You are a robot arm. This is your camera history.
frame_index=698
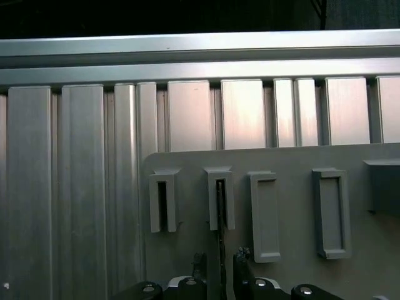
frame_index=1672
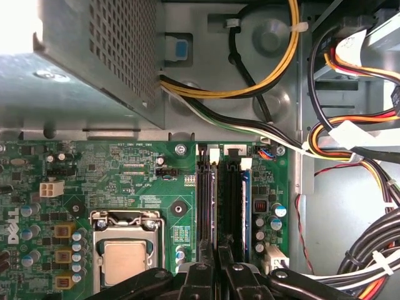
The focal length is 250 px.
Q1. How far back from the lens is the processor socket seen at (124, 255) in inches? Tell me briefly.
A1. Roughly 6.9 inches.

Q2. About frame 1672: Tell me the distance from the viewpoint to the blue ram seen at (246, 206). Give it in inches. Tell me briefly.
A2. Estimated at 6.1 inches.

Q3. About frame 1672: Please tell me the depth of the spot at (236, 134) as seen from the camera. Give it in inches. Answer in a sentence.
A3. The depth is 7.2 inches.

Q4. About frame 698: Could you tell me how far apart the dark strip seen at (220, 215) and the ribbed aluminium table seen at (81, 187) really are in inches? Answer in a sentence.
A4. It's about 4.0 inches.

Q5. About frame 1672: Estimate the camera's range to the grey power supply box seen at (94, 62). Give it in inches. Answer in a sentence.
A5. I'd estimate 2.4 inches.

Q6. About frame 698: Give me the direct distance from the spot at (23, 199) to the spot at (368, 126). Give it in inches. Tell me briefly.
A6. Looks like 10.3 inches.

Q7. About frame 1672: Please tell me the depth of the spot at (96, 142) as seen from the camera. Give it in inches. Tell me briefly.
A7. Roughly 7.1 inches.

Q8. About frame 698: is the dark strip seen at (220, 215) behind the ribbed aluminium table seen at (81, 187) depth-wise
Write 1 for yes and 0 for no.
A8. 0

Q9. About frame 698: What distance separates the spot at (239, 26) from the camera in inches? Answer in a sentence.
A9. I'd say 40.1 inches.

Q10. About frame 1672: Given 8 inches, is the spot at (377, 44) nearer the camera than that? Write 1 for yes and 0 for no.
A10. 1

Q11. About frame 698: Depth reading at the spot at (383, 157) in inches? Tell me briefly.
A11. Roughly 7.1 inches.

